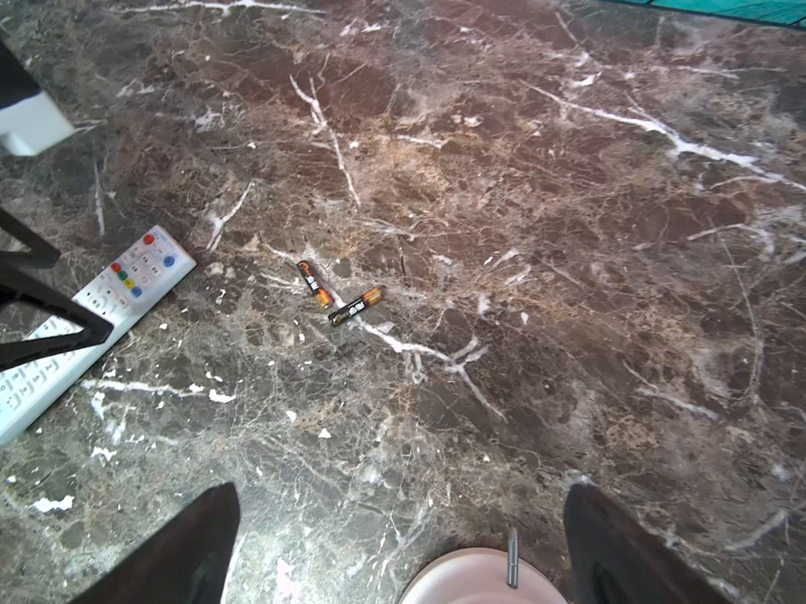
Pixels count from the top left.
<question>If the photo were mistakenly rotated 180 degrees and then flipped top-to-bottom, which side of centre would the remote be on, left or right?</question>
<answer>right</answer>
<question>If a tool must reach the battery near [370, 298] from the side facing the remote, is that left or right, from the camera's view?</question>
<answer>left</answer>
